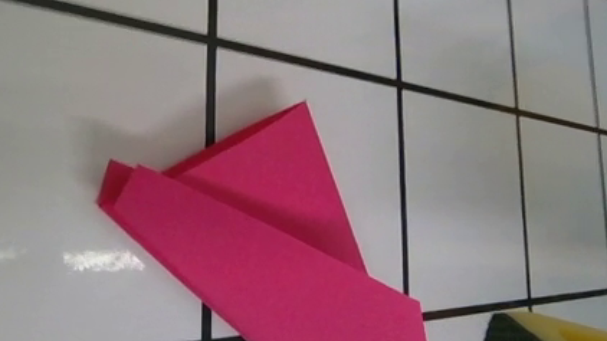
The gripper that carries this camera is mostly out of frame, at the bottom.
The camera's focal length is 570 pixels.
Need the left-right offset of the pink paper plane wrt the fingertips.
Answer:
right: 0.5cm
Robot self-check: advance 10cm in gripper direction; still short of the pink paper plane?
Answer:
no
